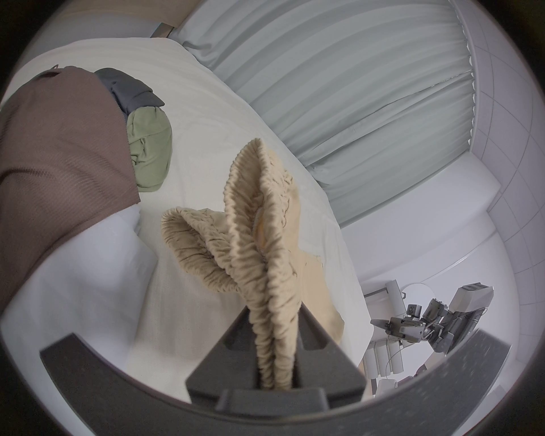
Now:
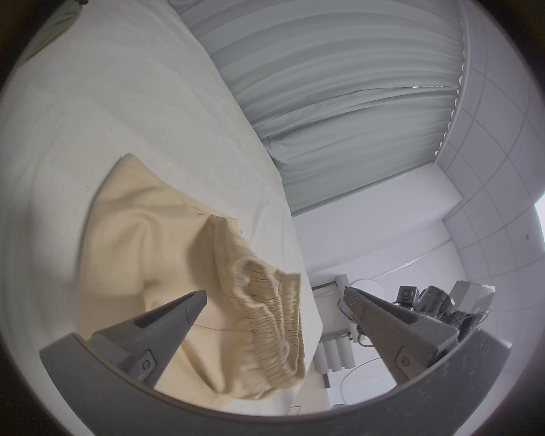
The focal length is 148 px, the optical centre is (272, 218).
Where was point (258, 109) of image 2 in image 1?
[299, 142]
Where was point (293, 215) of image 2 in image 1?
[342, 227]
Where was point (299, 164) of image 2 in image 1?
[341, 181]
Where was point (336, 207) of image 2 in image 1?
[381, 214]
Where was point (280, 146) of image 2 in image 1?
[322, 169]
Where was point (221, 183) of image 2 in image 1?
[304, 233]
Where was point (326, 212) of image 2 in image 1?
[372, 220]
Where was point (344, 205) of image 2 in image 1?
[388, 212]
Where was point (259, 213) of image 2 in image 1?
[324, 243]
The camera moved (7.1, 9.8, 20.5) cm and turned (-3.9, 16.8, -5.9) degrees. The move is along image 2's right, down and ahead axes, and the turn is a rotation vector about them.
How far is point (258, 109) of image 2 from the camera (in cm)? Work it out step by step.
Match in image 1: (299, 142)
Lens distortion: too large to triangulate
Depth by eye ≈ 96.6 cm
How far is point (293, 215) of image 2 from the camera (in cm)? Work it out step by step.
Match in image 1: (342, 227)
Lens distortion: small
Without the rotation = (342, 227) rotated by (3.9, -16.8, 5.9) degrees = (293, 221)
Shift in y = 221 − 215 = 6 px, too small to triangulate
Depth by eye ≈ 212.6 cm
